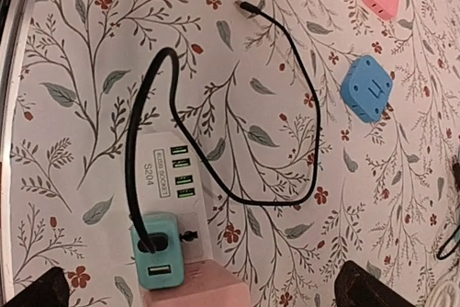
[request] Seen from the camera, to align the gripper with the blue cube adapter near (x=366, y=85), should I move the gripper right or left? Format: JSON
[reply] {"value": "right"}
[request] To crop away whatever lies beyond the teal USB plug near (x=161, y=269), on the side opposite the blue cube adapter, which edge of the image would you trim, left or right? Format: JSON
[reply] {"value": "left"}
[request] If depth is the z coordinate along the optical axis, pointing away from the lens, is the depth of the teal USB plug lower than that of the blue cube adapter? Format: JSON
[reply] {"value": "yes"}
